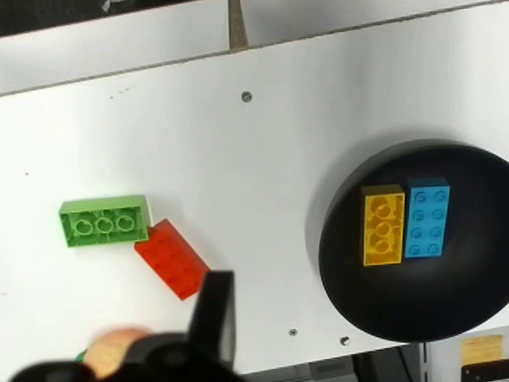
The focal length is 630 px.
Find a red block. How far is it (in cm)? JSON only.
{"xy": [173, 261], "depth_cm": 52.0}
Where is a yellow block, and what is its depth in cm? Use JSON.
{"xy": [383, 229], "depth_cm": 52.4}
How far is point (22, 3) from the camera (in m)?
1.205
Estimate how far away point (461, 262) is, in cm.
54.3
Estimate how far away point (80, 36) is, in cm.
73.7
